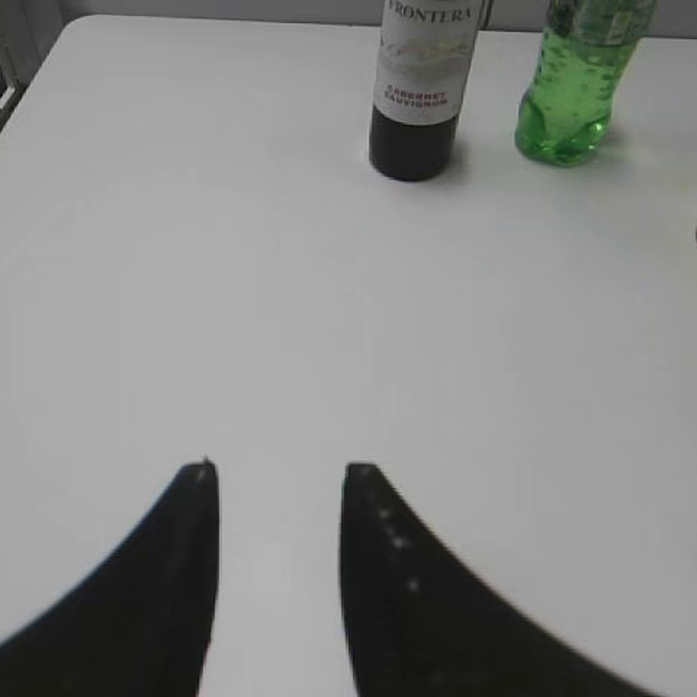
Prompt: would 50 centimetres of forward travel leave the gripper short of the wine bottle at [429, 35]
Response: no

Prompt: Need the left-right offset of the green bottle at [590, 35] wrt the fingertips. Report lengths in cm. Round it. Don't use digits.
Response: twenty centimetres right

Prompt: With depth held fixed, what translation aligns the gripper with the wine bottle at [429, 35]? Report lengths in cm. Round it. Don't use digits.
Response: nine centimetres right and nine centimetres up

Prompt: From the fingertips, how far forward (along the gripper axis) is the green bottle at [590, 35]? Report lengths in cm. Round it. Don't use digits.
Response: thirty-nine centimetres

